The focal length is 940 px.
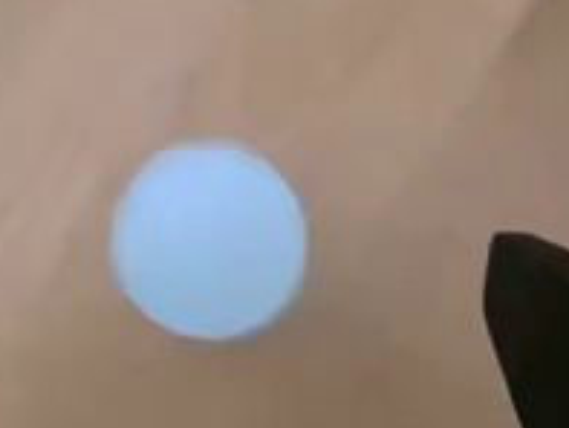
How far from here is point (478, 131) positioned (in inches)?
7.52

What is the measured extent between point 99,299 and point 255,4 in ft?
0.222

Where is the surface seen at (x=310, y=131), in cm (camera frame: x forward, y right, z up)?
(18.9, 0.4, 1.7)

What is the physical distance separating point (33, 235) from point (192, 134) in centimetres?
3.8

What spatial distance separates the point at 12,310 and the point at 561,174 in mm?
110

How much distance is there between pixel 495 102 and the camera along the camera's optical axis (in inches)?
7.55

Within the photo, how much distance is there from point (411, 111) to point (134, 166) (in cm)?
5.6

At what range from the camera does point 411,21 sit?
19.3 cm

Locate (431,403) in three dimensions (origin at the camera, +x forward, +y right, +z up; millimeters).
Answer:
(185, 26, -35)

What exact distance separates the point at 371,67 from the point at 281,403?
68mm

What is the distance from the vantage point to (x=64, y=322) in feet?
0.597

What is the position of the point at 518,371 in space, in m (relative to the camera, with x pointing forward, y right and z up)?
(0.108, 0.024, -0.017)

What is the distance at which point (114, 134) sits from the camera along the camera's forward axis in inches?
7.34

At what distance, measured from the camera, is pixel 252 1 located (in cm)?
19.1

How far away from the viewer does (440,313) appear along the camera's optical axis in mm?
187

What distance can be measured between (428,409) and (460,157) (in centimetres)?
4.8

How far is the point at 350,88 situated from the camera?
19.1cm

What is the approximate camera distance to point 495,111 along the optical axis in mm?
192
